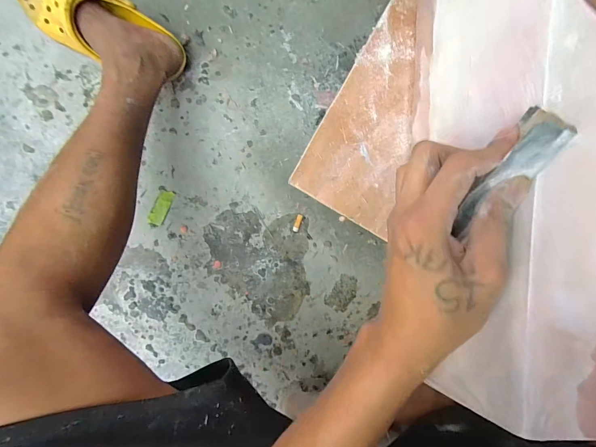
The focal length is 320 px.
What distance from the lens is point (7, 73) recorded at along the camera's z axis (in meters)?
0.54

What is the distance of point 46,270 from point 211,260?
0.920 ft

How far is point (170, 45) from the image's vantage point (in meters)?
0.50

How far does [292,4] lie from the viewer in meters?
0.58

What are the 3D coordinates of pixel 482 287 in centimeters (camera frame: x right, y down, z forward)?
(10.6, 3.7, 18.1)

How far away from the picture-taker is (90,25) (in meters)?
0.47

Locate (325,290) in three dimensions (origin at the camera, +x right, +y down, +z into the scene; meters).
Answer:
(0.051, 0.126, 0.592)

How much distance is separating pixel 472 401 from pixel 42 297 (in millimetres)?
375

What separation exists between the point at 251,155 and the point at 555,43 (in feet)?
1.48

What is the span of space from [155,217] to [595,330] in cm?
57.3

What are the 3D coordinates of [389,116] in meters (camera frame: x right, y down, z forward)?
(0.096, -0.113, 0.331)

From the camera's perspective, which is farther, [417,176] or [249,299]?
[249,299]

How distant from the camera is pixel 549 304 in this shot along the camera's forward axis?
20.2 cm

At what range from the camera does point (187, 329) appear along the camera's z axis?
0.56 meters

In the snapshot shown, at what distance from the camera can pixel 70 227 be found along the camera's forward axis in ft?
1.09

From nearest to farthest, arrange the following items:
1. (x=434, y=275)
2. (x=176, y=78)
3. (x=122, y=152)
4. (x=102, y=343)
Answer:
(x=434, y=275), (x=102, y=343), (x=122, y=152), (x=176, y=78)

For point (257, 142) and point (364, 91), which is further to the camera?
point (257, 142)

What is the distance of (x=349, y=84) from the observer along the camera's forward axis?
0.33m

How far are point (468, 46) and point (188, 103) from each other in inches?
18.12

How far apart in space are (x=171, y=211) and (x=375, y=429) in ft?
1.57

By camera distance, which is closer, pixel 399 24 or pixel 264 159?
pixel 399 24

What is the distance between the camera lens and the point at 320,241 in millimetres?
589

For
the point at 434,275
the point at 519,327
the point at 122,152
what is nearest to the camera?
the point at 434,275
